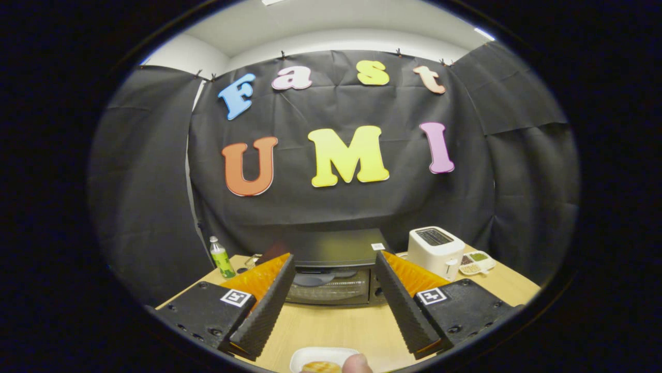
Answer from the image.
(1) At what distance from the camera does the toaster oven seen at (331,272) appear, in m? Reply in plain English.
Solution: The toaster oven seen at (331,272) has a depth from the camera of 0.322 meters.
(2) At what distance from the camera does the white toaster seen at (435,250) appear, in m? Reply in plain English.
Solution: The white toaster seen at (435,250) has a depth from the camera of 0.363 meters.
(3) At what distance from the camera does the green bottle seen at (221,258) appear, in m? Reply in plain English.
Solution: The green bottle seen at (221,258) has a depth from the camera of 0.451 meters.
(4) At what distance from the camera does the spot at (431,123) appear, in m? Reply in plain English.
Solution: The spot at (431,123) has a depth from the camera of 0.711 meters.
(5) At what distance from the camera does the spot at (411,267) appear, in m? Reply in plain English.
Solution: The spot at (411,267) has a depth from the camera of 0.107 meters.
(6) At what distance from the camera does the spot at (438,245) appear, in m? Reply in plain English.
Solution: The spot at (438,245) has a depth from the camera of 0.384 meters.
